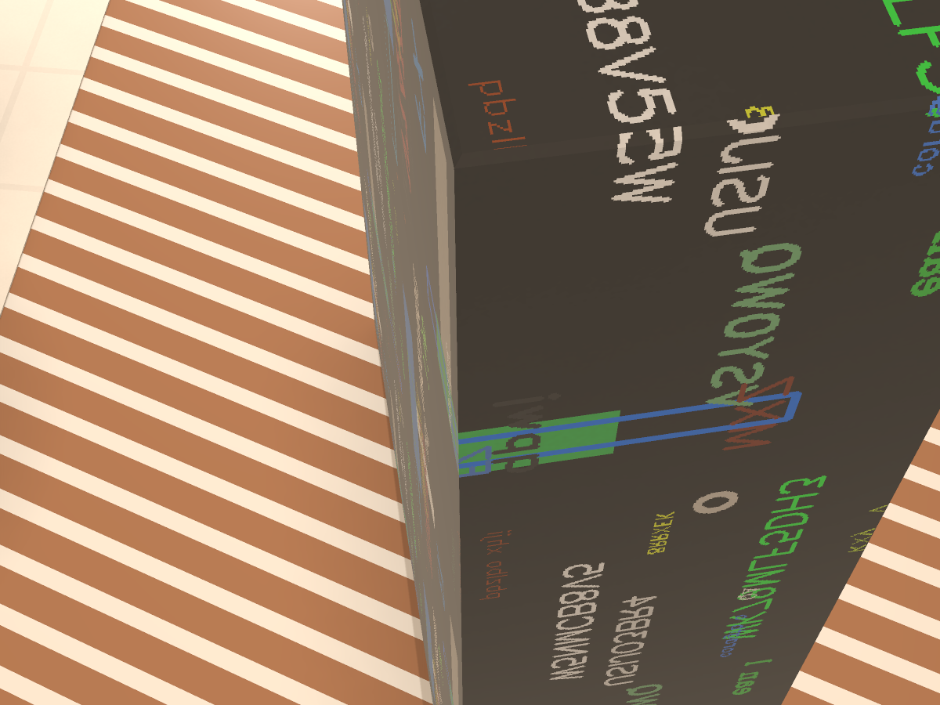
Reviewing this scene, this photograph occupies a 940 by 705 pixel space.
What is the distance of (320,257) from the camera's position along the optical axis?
46.1 centimetres

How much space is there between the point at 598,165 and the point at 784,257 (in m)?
0.025

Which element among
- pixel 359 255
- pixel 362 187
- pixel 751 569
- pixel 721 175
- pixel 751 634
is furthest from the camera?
pixel 359 255

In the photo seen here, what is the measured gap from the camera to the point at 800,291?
136 millimetres

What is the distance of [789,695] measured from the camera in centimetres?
38.0

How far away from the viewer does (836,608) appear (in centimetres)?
39.3

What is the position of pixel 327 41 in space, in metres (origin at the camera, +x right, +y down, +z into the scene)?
(-0.052, -0.113, 0.515)

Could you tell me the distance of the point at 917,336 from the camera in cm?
14.6

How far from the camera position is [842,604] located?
1.292 ft

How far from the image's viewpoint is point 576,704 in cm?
22.6

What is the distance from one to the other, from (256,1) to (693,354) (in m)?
0.419

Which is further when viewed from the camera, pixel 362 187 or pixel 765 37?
pixel 362 187

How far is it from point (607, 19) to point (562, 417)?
0.045 meters

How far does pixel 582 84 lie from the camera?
0.116 meters

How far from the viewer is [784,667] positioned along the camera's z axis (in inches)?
8.95

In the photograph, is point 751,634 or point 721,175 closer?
point 721,175

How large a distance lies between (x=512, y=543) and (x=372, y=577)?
0.762 feet

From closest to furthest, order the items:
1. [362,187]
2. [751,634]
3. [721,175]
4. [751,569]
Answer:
[721,175]
[751,569]
[751,634]
[362,187]

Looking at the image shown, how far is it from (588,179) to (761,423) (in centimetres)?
5.1

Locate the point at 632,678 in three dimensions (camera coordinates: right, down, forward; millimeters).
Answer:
(25, 51, 220)

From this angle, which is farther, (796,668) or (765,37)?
(796,668)

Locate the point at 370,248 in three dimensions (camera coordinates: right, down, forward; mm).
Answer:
(-27, -28, 381)

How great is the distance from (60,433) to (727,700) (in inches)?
9.96
